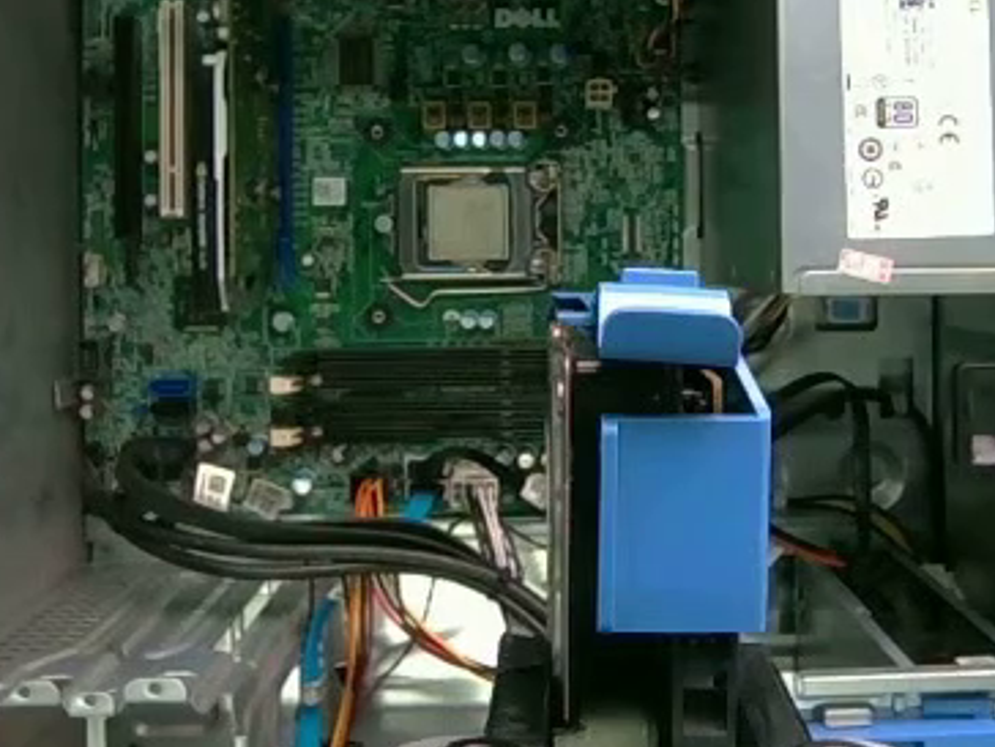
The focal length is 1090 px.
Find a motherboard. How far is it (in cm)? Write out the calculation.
Location: (351, 162)
Opposite edges: (82, 212), (681, 220)
Size in pixels = √((681 − 82)² + (220 − 212)²) = 599 px
Actual size ≈ 24.2 cm
Distance = focal length × actual size ÷ size in pixels = 1090 × 24.2 ÷ 599 = 44.0 cm
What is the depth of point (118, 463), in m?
0.379
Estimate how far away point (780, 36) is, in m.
0.304
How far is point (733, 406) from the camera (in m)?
0.130
